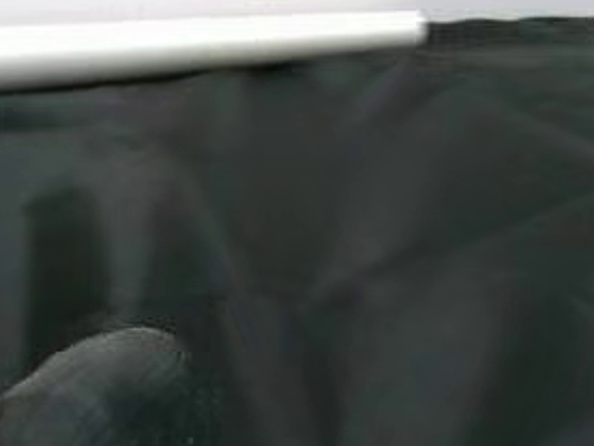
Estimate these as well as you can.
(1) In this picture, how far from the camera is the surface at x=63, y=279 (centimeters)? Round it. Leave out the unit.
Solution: 31
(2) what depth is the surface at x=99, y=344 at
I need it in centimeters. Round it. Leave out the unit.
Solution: 9
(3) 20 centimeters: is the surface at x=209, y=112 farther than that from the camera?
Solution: yes
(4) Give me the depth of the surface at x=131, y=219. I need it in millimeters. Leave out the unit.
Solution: 353
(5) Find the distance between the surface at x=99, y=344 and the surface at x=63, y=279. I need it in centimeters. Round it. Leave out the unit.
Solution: 23
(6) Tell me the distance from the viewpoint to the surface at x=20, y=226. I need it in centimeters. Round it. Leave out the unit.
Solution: 35
